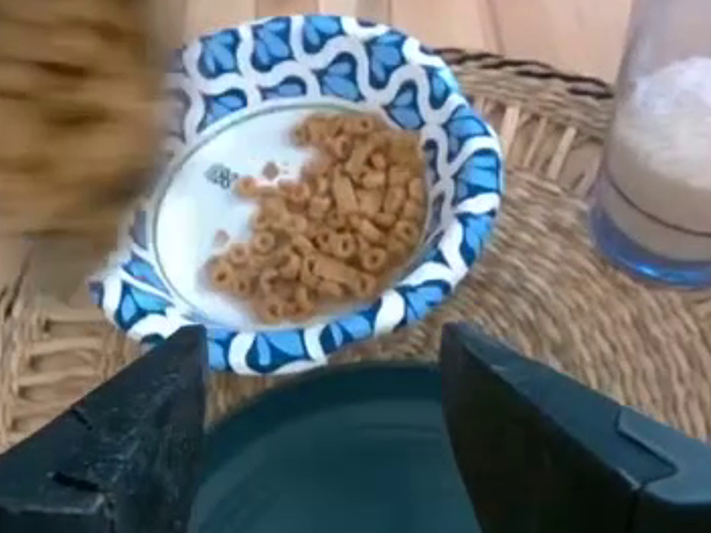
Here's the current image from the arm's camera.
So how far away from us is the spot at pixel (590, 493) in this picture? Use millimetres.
74 mm
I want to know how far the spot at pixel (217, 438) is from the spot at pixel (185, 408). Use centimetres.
16.1 cm
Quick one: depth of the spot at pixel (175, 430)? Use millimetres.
77 mm
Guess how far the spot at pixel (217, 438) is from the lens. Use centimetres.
23.3 cm
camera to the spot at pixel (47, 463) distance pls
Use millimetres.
60 mm
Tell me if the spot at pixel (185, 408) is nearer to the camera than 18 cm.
Yes
